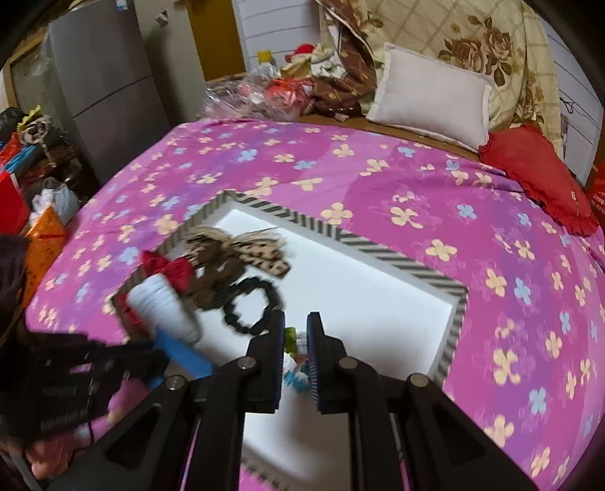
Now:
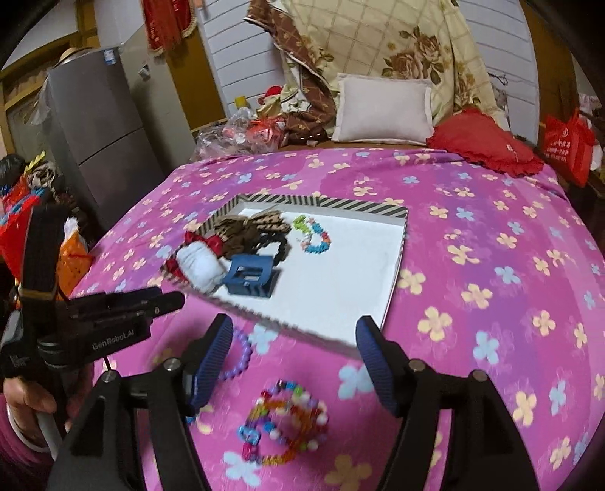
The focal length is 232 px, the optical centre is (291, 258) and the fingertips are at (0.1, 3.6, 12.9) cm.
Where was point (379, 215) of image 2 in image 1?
[423, 282]
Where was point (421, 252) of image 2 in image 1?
[464, 355]
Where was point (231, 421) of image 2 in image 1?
out of view
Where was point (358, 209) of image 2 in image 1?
[395, 265]
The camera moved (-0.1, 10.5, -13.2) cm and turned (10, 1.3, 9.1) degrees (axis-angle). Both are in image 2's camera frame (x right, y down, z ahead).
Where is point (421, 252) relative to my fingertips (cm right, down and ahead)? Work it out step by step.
Match in image 1: (464, 355)
Lens distortion: too large to triangulate
Estimated depth ≈ 28.3 cm
Right of the camera ≈ 17.9 cm
Down from the camera ≈ -0.8 cm
From the fingertips = (right, down, depth) - fingertips = (17.9, -0.8, 28.3) - (0.1, 3.6, 12.9) = (17.8, -4.4, 15.4) cm
Between the fingers? no
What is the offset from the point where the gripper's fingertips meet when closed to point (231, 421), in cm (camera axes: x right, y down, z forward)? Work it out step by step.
Match in image 1: out of view, so can't triangulate
Estimated depth ≈ 18.0 cm
Right of the camera ≈ -5.9 cm
Down from the camera ≈ 16.0 cm
From the fingertips = (right, down, depth) - fingertips = (-5.9, 16.0, 18.0) - (0.1, 3.6, 12.9) = (-6.0, 12.4, 5.1) cm
Between the fingers? no
